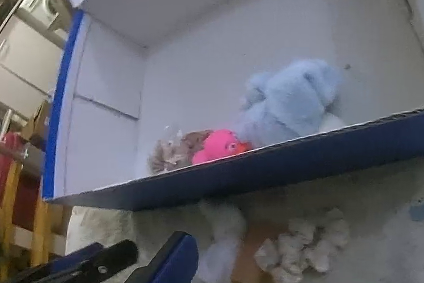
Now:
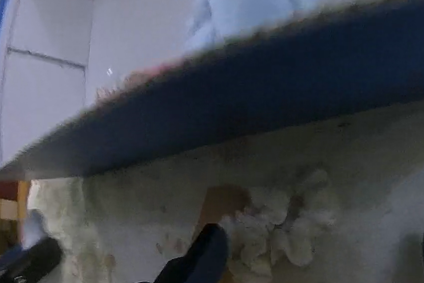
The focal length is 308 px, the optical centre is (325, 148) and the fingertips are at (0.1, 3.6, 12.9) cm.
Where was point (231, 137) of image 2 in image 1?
[270, 187]
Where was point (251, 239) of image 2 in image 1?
[288, 252]
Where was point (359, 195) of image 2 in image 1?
[363, 225]
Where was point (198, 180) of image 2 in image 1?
[242, 216]
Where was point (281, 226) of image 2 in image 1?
[308, 245]
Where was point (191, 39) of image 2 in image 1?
[245, 112]
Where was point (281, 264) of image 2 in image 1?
[307, 272]
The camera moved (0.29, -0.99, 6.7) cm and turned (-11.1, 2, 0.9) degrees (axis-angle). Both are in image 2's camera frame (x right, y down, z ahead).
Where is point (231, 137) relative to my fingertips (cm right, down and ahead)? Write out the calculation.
In image 1: (270, 187)
Lens distortion: too large to triangulate
Estimated depth ≈ 15.2 cm
Right of the camera ≈ -4.8 cm
Down from the camera ≈ -0.6 cm
From the fingertips = (right, down, depth) - fingertips = (-4.8, -0.6, 15.2) - (0.1, 3.6, 12.9) = (-4.9, -4.2, 2.3) cm
Between the fingers? no
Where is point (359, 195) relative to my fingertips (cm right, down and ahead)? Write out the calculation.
In image 1: (363, 225)
Lens distortion: too large to triangulate
Estimated depth ≈ 14.2 cm
Right of the camera = (x - centre x) * depth / focal length = (359 - 325) * 14.2 / 308 = 1.6 cm
Down from the camera = (y - centre y) * depth / focal length = (195 - 148) * 14.2 / 308 = 2.2 cm
From the fingertips = (right, down, depth) - fingertips = (1.6, 2.2, 14.2) - (0.1, 3.6, 12.9) = (1.5, -1.4, 1.3) cm
Between the fingers? no
